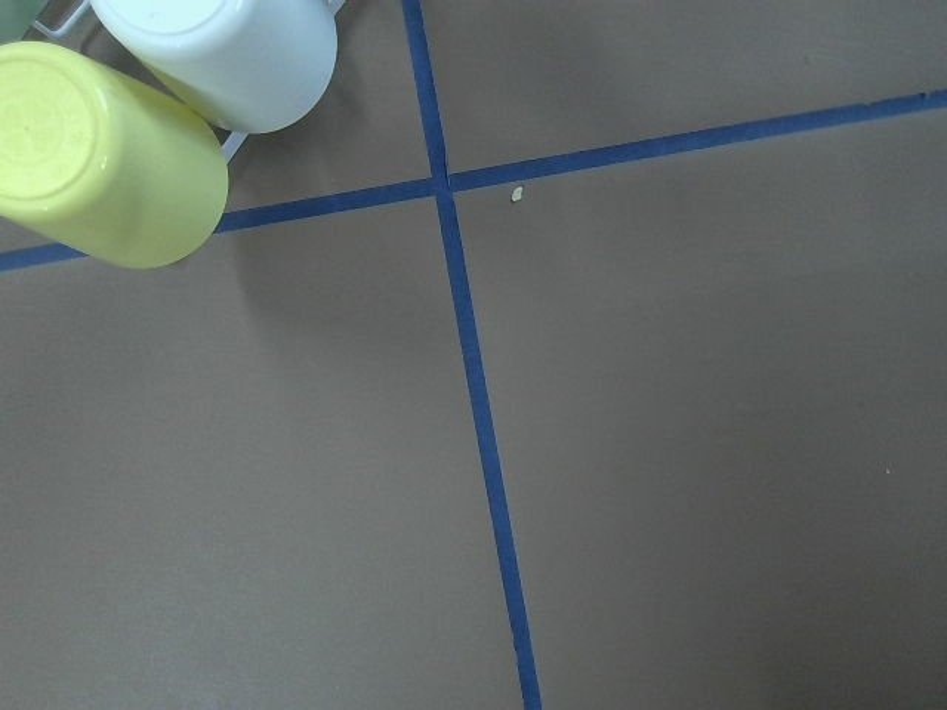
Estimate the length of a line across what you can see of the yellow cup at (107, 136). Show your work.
Physical span ≈ 6.1 cm
Opposite edges: (60, 241), (133, 80)
Span in pixels = √((133 - 60)² + (241 - 80)²) = 177 px
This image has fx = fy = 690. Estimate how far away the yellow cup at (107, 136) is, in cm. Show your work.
Distance from the camera = focal length × physical span / span in pixels = 690 × 6.1 / 177 = 23.8 cm
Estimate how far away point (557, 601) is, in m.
0.389
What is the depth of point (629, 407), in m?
0.382
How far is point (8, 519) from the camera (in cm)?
38.4
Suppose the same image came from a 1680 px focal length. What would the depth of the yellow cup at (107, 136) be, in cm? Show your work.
Distance from the camera = focal length × physical span / span in pixels = 1680 × 6.1 / 177 = 57.9 cm
